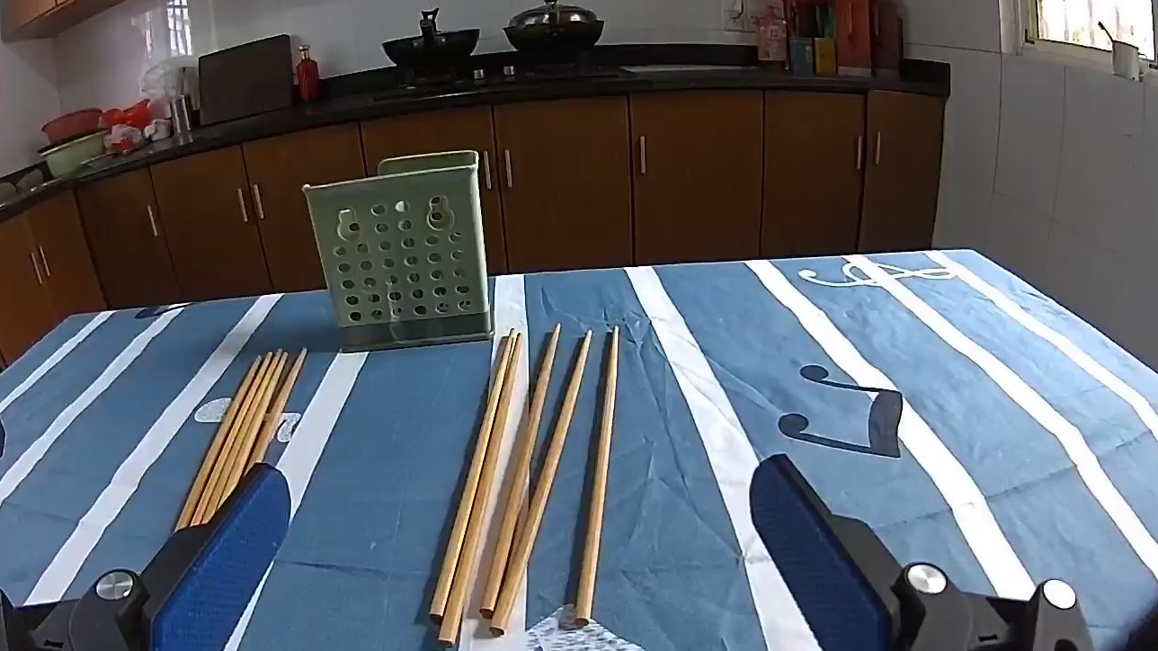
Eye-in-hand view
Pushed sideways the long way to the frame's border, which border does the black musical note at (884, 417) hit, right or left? Left
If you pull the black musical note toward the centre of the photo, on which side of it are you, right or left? Left
